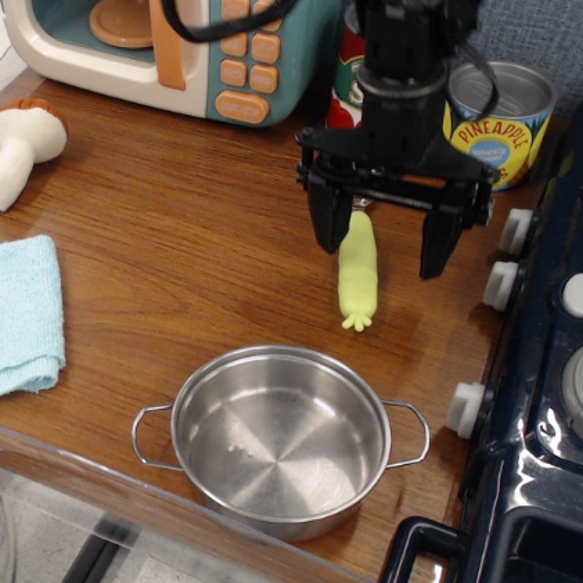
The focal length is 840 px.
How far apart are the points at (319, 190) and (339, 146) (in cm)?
2.6
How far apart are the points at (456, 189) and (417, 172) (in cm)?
2.2
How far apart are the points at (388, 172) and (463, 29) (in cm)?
7.3
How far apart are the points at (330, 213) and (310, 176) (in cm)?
2.4
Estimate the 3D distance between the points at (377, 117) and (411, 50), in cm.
3.9
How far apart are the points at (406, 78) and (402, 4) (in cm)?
3.2
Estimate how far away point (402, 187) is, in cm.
42.7
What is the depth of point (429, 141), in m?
0.419
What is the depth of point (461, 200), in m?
0.409
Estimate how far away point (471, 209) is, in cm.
41.1
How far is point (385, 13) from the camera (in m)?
0.361
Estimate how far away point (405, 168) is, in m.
0.407
